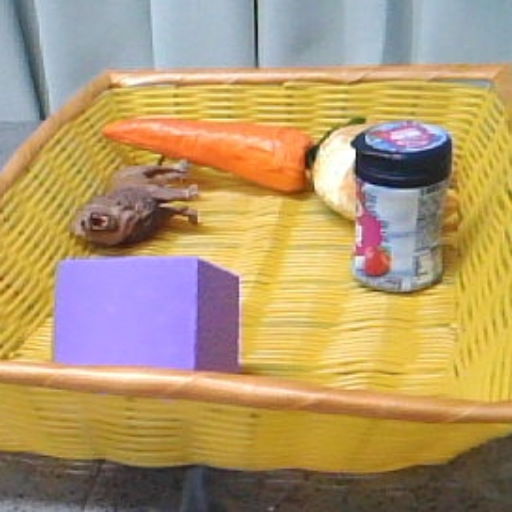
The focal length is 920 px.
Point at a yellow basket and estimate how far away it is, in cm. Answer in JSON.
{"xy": [206, 396], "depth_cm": 31.7}
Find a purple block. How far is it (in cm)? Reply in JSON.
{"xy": [144, 313], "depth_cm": 34.7}
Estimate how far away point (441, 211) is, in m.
0.47
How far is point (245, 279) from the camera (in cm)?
52.1
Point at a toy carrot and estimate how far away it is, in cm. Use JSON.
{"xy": [209, 151], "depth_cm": 60.3}
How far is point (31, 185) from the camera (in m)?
0.55
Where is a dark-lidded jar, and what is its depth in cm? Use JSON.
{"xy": [398, 206], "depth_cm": 46.1}
